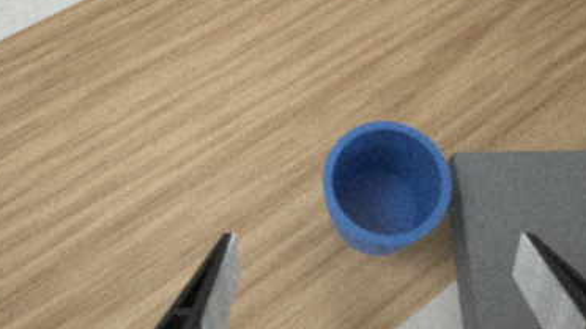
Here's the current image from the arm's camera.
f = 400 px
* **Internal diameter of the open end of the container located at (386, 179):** 3.9 cm
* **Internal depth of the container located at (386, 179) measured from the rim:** 4.5 cm
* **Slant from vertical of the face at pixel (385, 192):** 90°
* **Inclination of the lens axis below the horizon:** 70°
